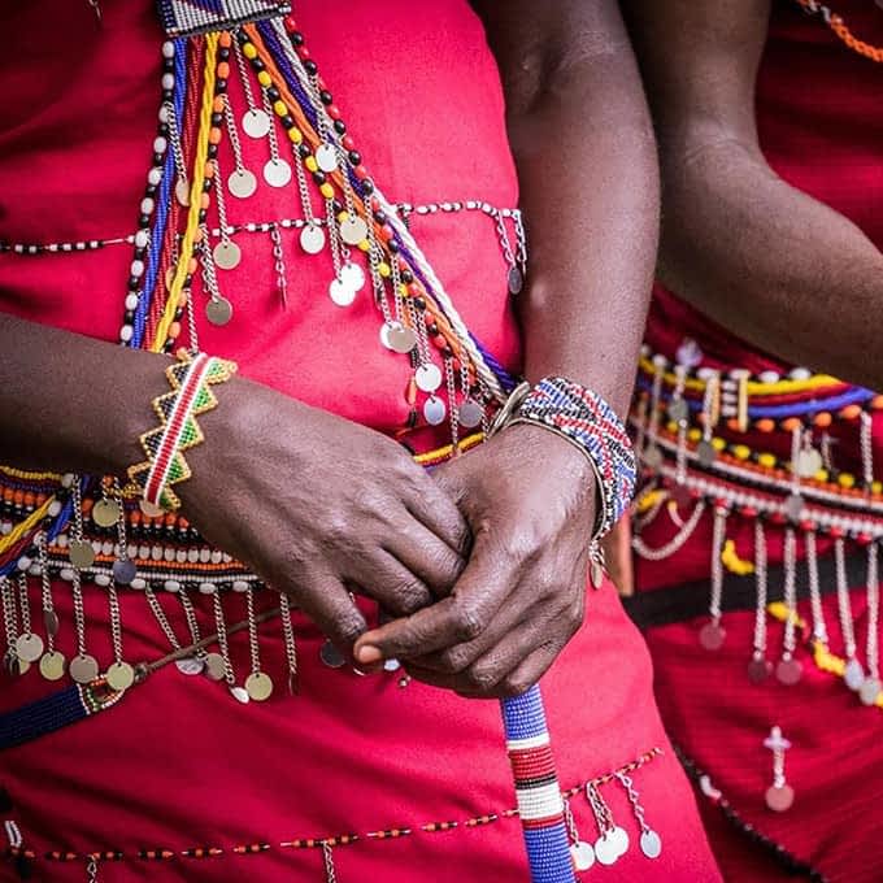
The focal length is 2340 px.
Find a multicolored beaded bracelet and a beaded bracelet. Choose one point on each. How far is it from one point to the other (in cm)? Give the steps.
Multicolored beaded bracelet: at (177, 427), depth ≈ 91.5 cm
Beaded bracelet: at (582, 433), depth ≈ 98.9 cm
Offset across the image ≈ 16.3 cm
Depth offset = 98.9 - 91.5 = 7.4 cm
Straight-line distance = √(offset across the image² + depth offset²) = √(16.3² + 7.4²) = 17.9 cm
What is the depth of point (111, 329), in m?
0.985
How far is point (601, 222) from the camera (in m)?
1.085
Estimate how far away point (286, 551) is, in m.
0.917
